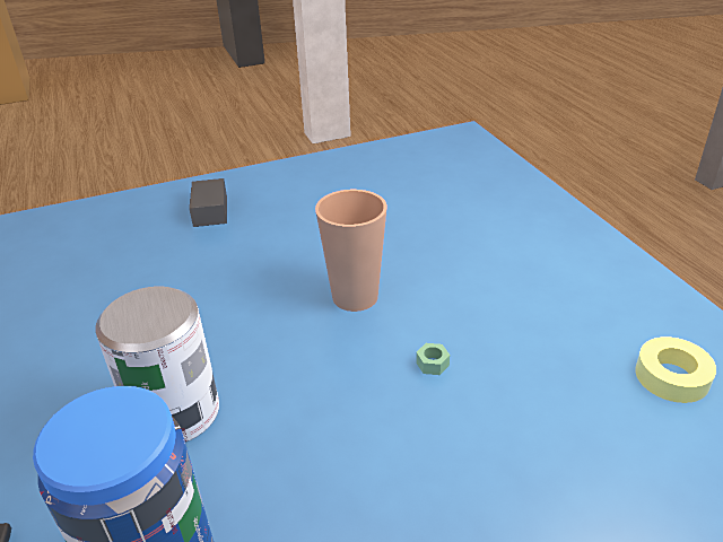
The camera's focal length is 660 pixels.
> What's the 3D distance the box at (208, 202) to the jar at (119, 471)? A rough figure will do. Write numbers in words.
forty-nine centimetres
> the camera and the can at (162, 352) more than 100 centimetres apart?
nope
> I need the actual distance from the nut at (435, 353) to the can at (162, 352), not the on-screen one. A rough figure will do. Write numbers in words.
twenty-four centimetres
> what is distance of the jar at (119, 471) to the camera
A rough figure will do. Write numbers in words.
thirty-three centimetres
